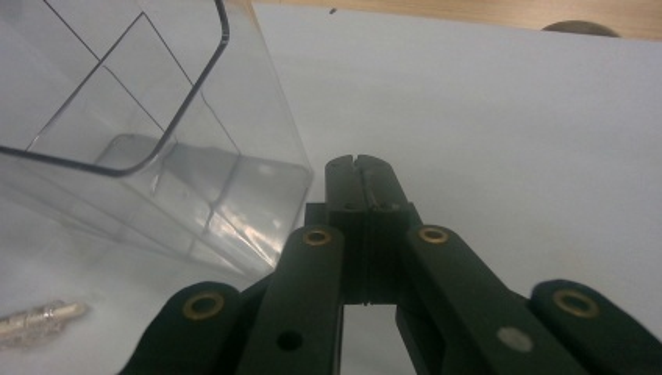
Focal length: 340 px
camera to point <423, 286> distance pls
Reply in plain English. 6.6 cm.
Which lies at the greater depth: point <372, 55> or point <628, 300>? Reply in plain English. It's point <372, 55>.
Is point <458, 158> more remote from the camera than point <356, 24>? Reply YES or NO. NO.
